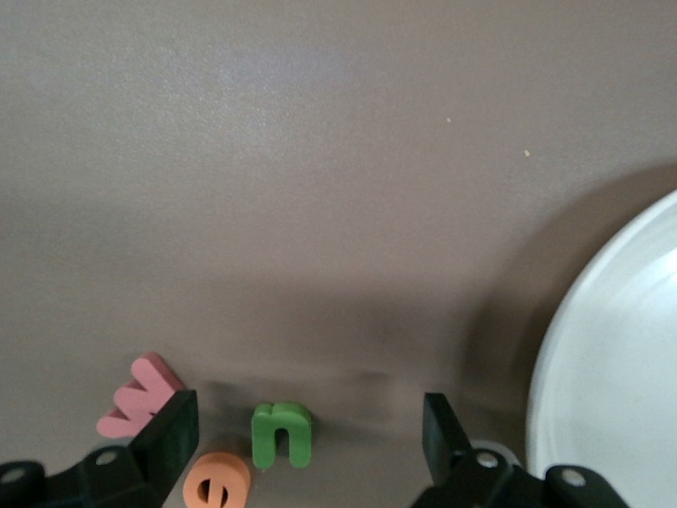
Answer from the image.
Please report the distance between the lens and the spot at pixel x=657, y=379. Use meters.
0.165 meters
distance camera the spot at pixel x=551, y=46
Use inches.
6.1 inches
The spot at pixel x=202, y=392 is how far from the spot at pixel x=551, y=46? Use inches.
7.6 inches
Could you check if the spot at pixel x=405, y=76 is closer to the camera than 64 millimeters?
no
